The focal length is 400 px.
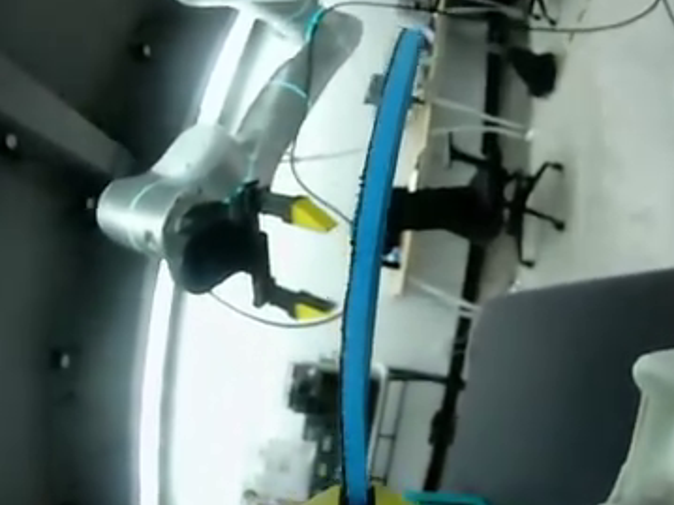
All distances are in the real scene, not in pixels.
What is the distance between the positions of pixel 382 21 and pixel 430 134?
1784 millimetres

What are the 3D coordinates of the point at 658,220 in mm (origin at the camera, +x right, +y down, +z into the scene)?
(1191, -198, 1141)

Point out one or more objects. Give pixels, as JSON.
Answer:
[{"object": "insole", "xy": [357, 329]}]

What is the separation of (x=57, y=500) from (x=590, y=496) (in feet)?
12.291

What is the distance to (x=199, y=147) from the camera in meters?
0.529

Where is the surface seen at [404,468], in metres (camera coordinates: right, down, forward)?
(0.568, 1.800, 2.945)

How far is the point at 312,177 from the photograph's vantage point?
336.8 cm

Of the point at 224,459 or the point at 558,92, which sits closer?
the point at 558,92

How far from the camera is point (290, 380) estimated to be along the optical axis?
2.794 meters

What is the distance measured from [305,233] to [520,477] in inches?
114.91

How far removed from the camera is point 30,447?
208.3 centimetres

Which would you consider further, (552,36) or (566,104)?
(552,36)

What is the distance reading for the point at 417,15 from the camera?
3.587 metres

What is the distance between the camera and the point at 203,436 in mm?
3083

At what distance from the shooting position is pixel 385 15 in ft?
11.865

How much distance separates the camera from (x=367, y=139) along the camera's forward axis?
11.062 feet

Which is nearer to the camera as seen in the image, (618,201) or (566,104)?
(618,201)

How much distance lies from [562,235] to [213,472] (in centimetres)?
330.8
